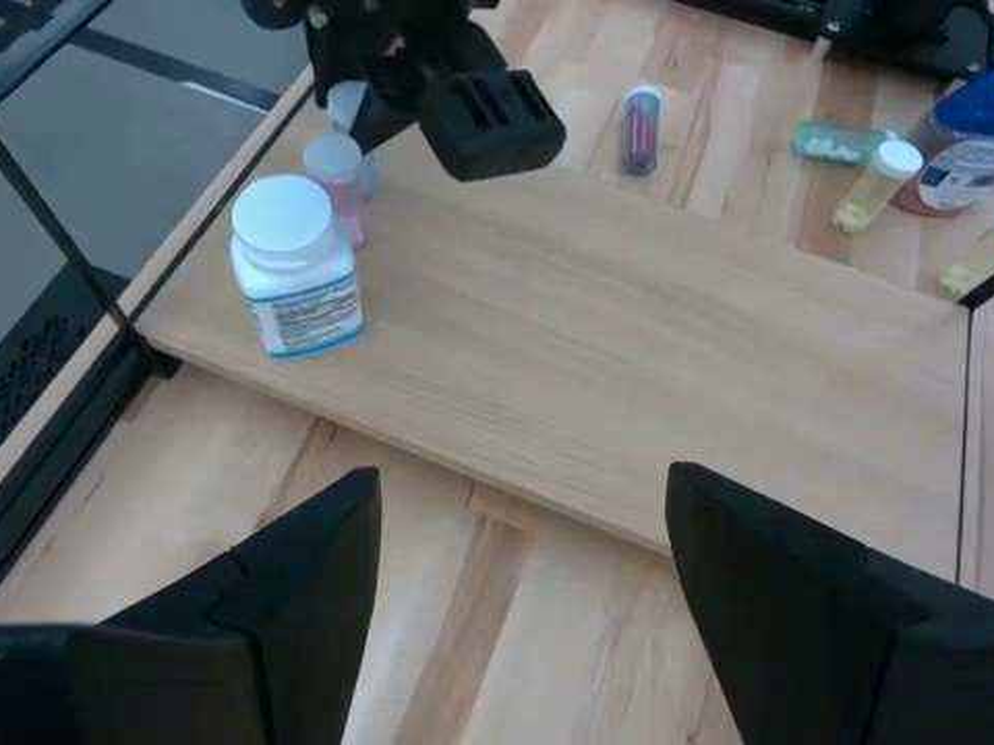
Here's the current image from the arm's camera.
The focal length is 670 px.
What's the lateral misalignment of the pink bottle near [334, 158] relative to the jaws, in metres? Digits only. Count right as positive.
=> -0.07
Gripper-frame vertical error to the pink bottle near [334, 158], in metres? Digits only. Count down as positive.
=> -0.05
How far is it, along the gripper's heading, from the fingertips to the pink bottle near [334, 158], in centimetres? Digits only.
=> 23
